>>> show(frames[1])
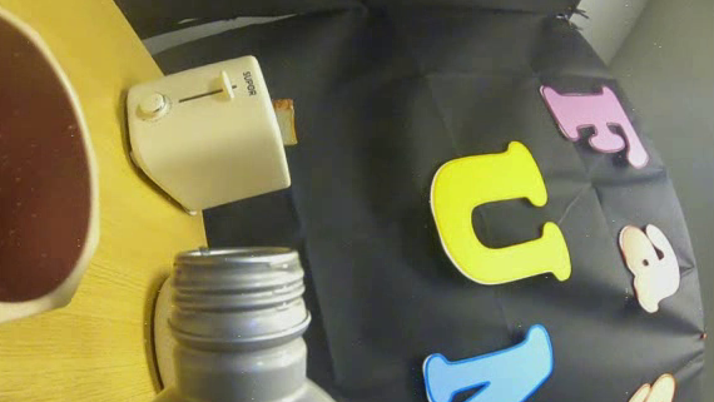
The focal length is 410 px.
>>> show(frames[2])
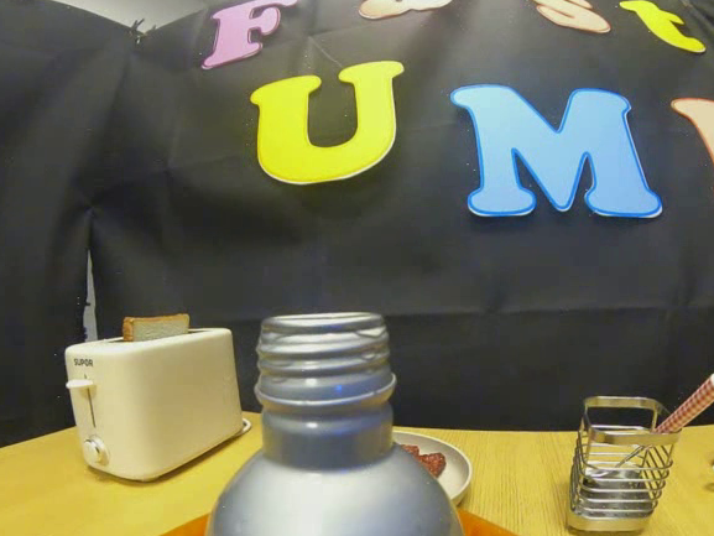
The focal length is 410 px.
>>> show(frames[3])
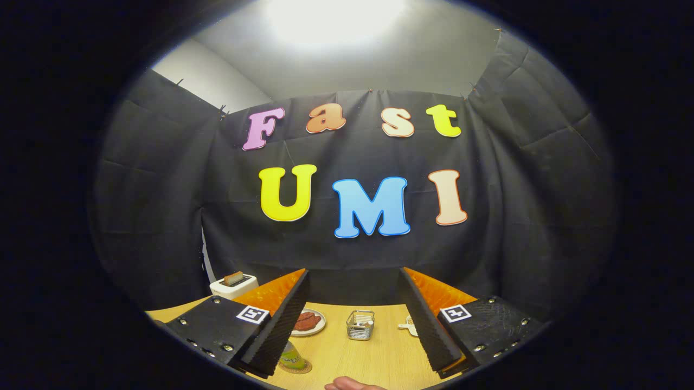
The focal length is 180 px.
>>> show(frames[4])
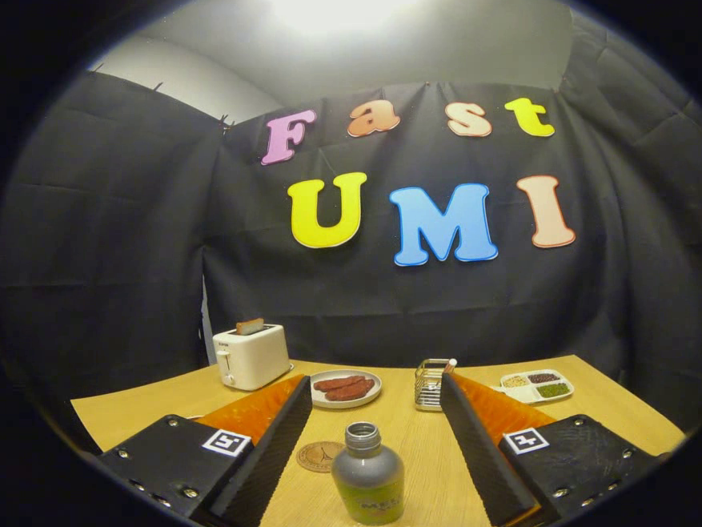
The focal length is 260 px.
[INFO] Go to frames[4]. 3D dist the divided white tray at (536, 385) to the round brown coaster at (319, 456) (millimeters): 460
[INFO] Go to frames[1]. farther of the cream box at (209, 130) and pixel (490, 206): pixel (490, 206)
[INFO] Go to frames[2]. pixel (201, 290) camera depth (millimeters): 769
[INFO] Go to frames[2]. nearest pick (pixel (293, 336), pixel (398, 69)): pixel (293, 336)
